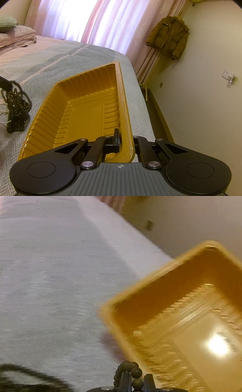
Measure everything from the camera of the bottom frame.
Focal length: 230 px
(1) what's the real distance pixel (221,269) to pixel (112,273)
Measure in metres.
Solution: 0.235 metres
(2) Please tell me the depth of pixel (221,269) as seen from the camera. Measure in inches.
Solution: 13.2 inches
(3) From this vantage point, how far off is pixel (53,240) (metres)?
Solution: 0.566 metres
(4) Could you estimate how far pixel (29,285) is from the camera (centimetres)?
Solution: 39.4 centimetres
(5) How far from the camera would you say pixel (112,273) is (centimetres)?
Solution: 49.2 centimetres
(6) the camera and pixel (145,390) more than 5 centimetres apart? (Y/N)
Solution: Y
